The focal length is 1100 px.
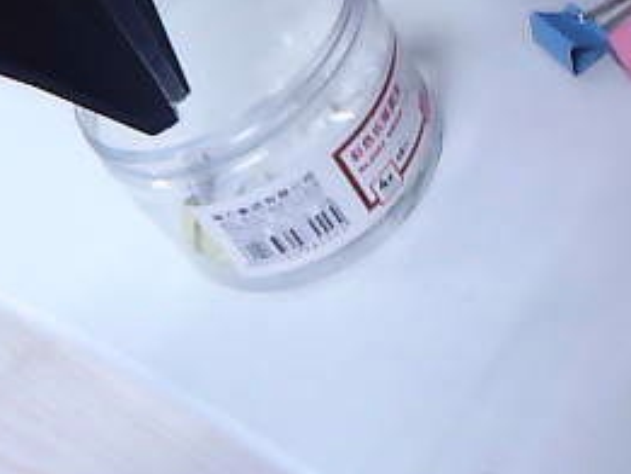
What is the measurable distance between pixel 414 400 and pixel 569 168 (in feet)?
0.28

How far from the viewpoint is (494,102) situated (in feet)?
1.17

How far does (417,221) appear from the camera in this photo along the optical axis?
0.34 metres

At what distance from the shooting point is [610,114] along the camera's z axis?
0.33m

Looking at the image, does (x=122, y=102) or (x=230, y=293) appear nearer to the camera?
(x=122, y=102)

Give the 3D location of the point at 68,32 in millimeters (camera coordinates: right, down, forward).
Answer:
(-68, -57, 301)

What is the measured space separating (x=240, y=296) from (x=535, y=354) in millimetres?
104

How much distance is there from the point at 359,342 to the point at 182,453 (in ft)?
0.37

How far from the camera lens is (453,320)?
310 mm

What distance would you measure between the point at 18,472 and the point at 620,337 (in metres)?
0.25

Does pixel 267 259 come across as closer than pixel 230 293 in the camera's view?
Yes

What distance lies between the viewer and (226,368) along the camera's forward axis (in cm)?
33.8

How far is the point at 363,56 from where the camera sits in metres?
0.31

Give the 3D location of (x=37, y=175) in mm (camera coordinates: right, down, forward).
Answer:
(-114, -25, 449)

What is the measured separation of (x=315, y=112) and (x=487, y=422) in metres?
0.10

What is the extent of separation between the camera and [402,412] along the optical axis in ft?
0.98

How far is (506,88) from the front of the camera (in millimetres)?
357

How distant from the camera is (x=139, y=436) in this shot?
0.42 metres

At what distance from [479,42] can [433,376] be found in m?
0.13

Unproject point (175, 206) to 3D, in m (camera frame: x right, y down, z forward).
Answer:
(-0.042, -0.009, 0.328)
